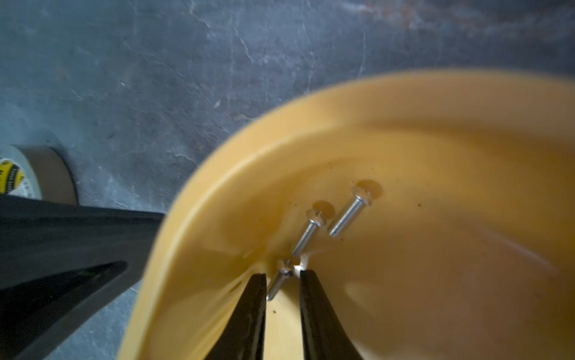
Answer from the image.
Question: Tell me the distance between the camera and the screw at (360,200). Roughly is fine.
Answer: 83 mm

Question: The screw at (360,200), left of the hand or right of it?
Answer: right

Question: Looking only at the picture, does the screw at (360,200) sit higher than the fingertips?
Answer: yes

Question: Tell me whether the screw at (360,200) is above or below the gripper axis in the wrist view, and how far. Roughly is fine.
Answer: up by 41 mm

